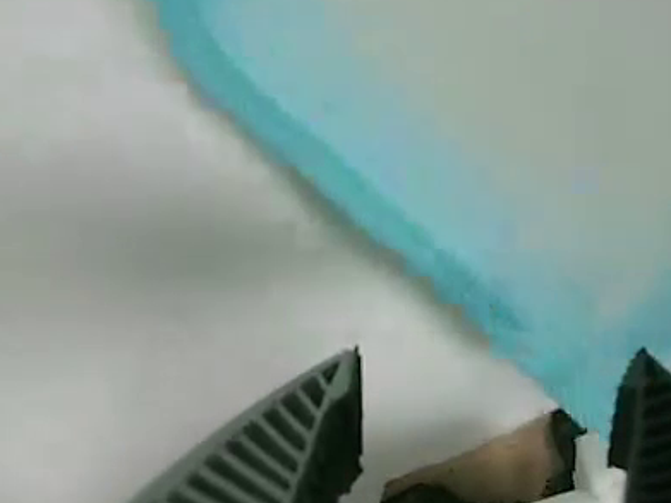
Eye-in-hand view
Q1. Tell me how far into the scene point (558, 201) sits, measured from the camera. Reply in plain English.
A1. Somewhere near 16.1cm.

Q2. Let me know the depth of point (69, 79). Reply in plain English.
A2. Estimated at 13.9cm.

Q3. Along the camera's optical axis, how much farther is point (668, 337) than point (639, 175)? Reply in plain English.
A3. 2.6cm more distance.

